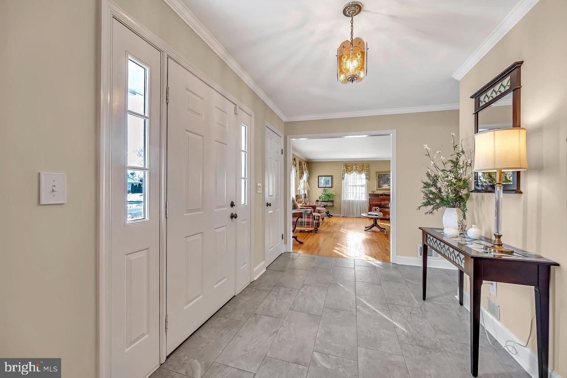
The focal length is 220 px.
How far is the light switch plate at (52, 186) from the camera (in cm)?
91.0
